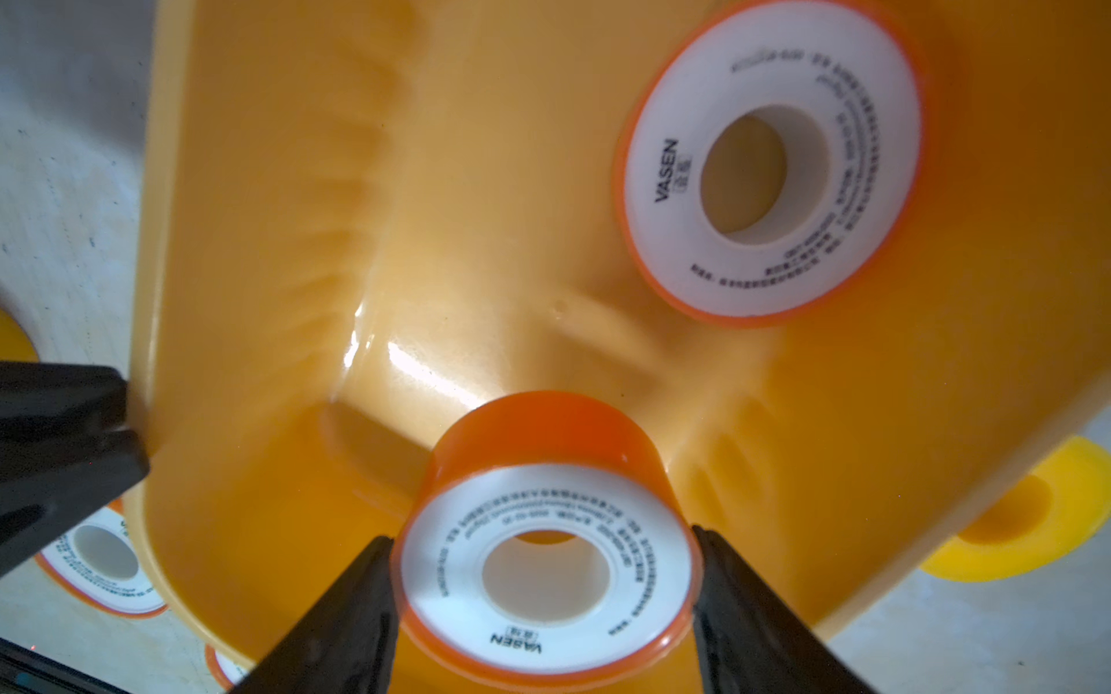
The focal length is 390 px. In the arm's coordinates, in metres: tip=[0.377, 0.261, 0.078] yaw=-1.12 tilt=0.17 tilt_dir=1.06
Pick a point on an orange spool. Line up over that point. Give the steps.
Orange spool: at (648, 578)
Going straight down, the gripper lands at: (563, 420)
Error right in the picture ≈ 0.025 m
Error up in the picture ≈ -0.004 m
Picture right, in the arm's axes = (cos(yaw), sin(yaw)) = (cos(-1.12), sin(-1.12)) = (0.436, -0.900)
Picture up, in the arm's axes = (-sin(yaw), cos(yaw)) = (0.900, 0.436)
Move = error right · picture right + error up · picture up = 0.025 · (0.436, -0.900) + (-0.004) · (0.900, 0.436) = (0.007, -0.024) m
Goal = tip + move = (0.377, 0.261) + (0.007, -0.024) = (0.384, 0.237) m
Distance to move = √(0.007² + (-0.024)²) = 0.025 m
Lined up already (within 0.02 m)? 0.025 ≥ 0.02, so no
